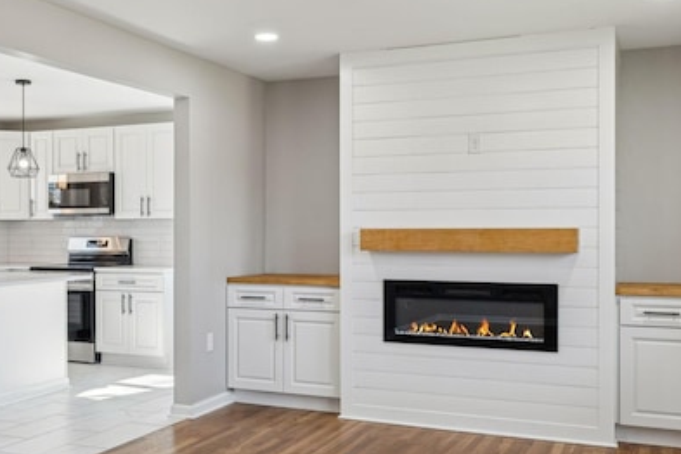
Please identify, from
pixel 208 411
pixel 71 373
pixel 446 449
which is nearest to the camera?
pixel 446 449

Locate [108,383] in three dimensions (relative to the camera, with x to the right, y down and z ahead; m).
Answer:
(-1.94, 1.31, 6.57)

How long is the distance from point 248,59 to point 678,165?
116 inches

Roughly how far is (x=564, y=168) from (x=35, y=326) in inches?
158

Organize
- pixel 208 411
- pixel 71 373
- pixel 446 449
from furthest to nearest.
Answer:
pixel 71 373 > pixel 208 411 > pixel 446 449

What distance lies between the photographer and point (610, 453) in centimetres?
471

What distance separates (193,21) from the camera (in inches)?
179

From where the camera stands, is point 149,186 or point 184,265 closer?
point 184,265

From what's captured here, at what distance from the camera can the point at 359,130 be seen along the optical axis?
17.9ft

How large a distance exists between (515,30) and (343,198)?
1.53 m

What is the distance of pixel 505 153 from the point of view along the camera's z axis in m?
5.11

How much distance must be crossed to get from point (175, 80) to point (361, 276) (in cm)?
180

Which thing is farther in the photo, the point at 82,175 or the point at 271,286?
the point at 82,175

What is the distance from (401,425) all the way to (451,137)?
75.1 inches

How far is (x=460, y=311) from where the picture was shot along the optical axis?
5.24m

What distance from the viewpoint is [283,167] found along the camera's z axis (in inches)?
253

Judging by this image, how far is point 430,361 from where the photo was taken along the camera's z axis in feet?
17.3

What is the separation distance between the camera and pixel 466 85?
17.1ft

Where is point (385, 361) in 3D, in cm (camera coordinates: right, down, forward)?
(30, 90, 539)

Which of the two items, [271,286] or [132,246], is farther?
[132,246]

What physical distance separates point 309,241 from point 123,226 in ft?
8.62

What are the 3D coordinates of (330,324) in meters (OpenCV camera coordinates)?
(-0.08, 0.69, 5.64)

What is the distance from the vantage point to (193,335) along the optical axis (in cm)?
548
